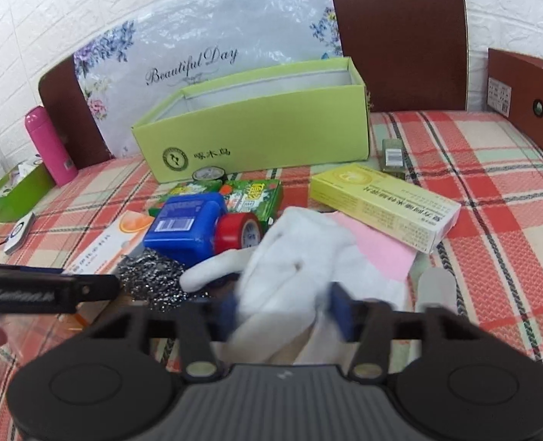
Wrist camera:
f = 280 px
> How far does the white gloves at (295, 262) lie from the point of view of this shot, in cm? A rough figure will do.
15 centimeters
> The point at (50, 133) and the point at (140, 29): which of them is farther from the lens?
The point at (50, 133)
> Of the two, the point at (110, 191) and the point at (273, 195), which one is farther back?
The point at (110, 191)
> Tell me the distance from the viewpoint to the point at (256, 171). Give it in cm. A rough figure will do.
33 centimeters
